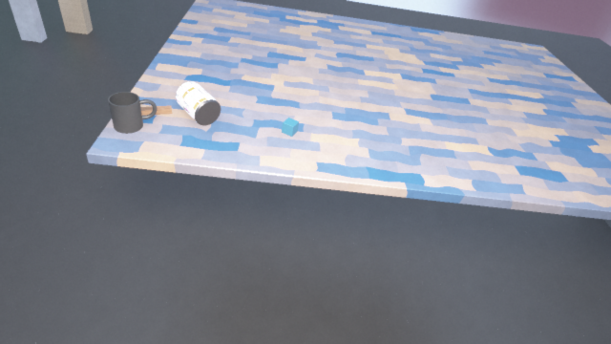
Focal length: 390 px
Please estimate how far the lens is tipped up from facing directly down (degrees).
50
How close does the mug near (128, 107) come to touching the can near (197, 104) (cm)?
6.5
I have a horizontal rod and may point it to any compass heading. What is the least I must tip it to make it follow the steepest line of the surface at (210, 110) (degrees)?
90
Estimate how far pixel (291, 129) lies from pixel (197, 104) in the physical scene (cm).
24.3
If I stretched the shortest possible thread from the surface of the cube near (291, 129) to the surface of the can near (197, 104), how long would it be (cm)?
16.3
